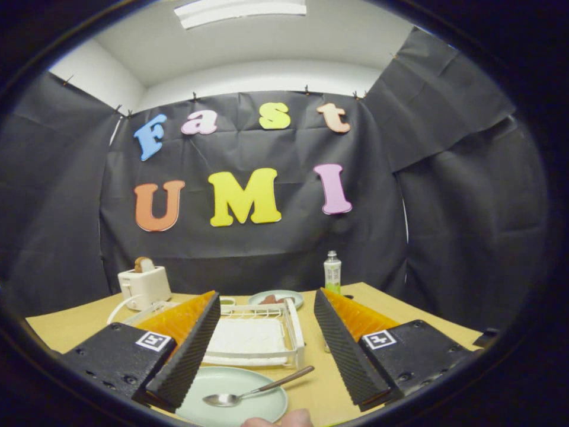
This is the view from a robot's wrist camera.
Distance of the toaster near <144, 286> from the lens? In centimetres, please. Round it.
45
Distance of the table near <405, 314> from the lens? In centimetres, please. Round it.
38
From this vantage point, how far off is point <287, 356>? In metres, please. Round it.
0.23
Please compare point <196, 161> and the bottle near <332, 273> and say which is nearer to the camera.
bottle near <332, 273>
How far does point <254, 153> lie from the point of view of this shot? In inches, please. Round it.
38
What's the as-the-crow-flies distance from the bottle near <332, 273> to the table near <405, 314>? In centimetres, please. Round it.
31
